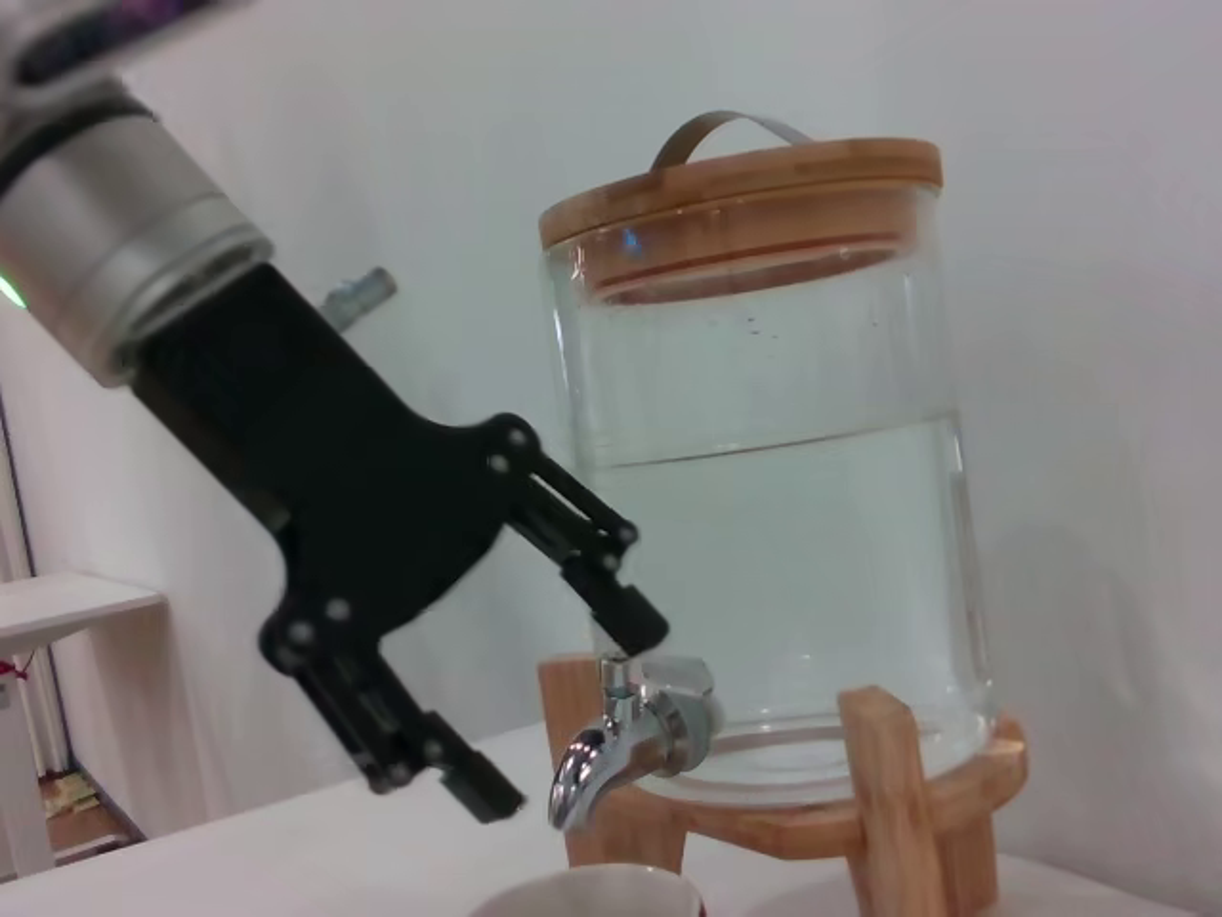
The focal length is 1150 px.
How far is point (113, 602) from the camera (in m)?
2.05
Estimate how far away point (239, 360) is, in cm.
29.8
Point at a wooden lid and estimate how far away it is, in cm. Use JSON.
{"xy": [799, 167], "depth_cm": 38.3}
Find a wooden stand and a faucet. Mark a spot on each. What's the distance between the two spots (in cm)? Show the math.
Wooden stand: pixel (913, 835), depth ≈ 36.6 cm
Faucet: pixel (659, 721), depth ≈ 40.5 cm
Offset across the image ≈ 8.3 cm
Depth offset = 40.5 - 36.6 = 3.9 cm
Straight-line distance = √(offset across the image² + depth offset²) = √(8.3² + 3.9²) = 9.2 cm
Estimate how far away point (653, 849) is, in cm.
48.6
